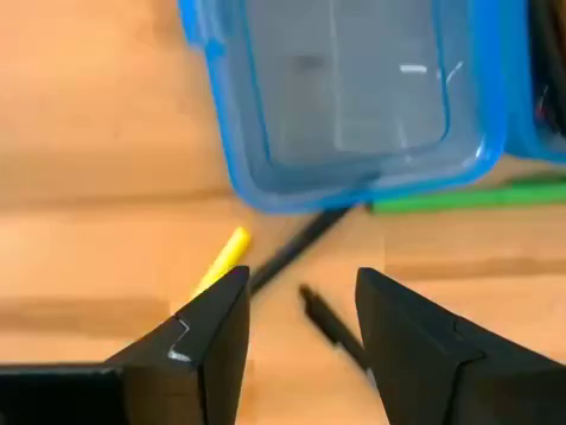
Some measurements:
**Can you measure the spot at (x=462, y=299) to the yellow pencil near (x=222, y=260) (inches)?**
6.6 in

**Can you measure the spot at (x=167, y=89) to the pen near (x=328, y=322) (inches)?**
6.9 in

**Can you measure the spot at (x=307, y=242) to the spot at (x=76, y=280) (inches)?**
5.7 in

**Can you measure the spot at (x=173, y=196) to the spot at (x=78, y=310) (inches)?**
3.7 in

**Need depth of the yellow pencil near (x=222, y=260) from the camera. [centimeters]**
23.7 cm

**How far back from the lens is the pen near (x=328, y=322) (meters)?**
0.253 m

